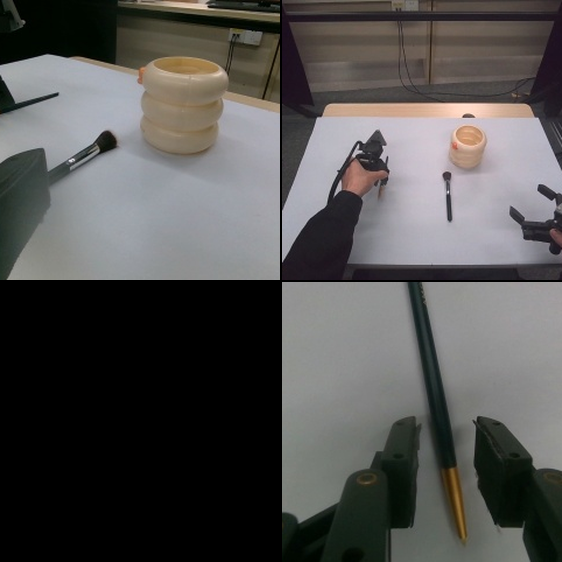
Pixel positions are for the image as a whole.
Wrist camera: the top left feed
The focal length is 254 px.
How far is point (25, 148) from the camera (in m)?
0.312
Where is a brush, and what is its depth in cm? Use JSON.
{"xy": [88, 153], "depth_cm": 29.3}
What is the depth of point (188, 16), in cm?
116.3
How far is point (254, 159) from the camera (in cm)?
31.3
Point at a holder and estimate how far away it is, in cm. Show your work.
Pixel: (183, 105)
Opposite edges: (141, 105), (223, 105)
Apparent size = 223 - 141 = 82 px
Real size ≈ 9.7 cm
Distance from the camera = focal length * real size / apparent size = 254 * 9.7 / 82 = 30.0 cm
